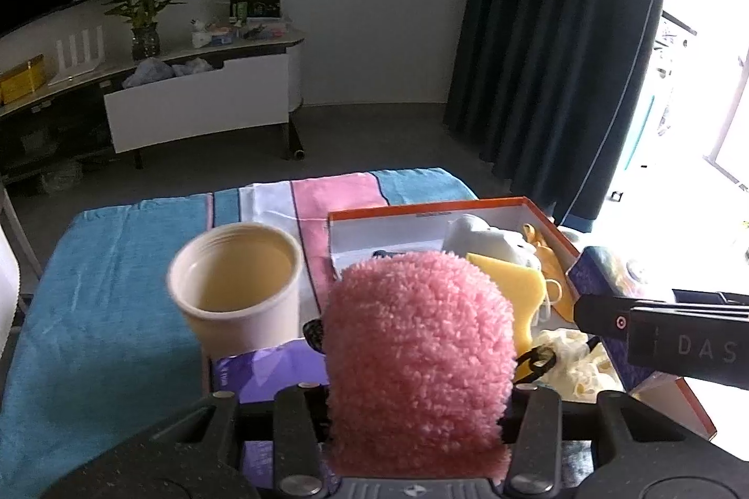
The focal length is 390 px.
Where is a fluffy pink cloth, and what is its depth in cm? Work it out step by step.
Location: (418, 329)
Opposite edges: (326, 364), (514, 365)
Size in pixels = √((514 − 326)² + (365 − 364)²) = 188 px
Real size ≈ 4.9 cm
Distance = focal length × real size / size in pixels = 390 × 4.9 / 188 = 10.2 cm
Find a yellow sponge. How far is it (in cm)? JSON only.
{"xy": [522, 286], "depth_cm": 29.8}
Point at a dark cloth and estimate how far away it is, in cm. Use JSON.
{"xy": [563, 7], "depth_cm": 86.5}
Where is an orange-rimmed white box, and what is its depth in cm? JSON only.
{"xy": [362, 232], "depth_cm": 37.6}
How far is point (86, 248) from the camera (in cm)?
34.1
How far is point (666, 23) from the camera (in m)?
1.194
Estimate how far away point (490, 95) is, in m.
1.356
